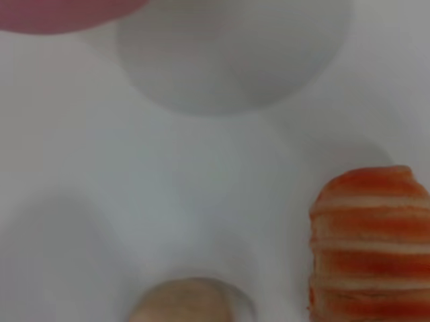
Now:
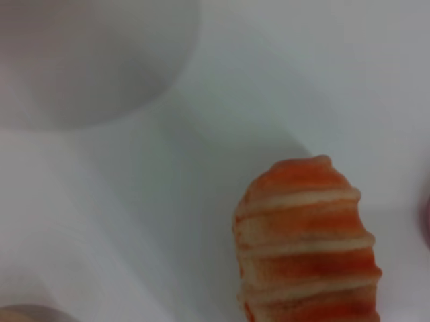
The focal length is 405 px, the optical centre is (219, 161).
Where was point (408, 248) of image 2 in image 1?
out of view
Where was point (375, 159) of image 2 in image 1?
out of view
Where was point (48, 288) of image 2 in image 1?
[226, 267]
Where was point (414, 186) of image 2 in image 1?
out of view
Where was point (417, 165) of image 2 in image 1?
out of view
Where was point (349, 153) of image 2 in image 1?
out of view
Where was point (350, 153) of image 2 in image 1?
out of view
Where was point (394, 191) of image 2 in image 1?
out of view
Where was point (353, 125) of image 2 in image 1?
out of view
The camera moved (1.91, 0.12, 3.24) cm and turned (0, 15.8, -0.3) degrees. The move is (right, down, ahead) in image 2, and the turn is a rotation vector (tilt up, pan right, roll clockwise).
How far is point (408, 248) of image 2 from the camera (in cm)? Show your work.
In image 1: out of view, so can't triangulate
Depth by eye ≈ 21.5 cm
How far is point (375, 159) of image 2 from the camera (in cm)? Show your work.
In image 1: out of view, so can't triangulate
Depth by eye ≈ 22.0 cm
